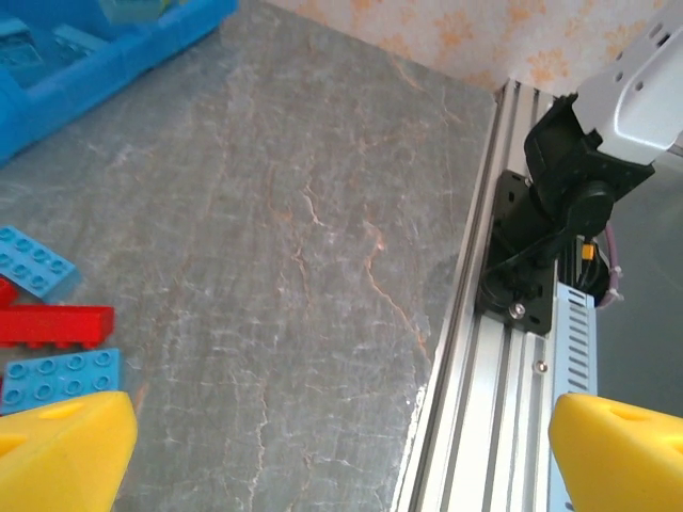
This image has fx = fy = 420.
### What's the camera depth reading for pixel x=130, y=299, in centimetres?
31.9 centimeters

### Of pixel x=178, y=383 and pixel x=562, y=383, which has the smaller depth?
pixel x=178, y=383

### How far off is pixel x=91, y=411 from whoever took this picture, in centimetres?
7.9 centimeters

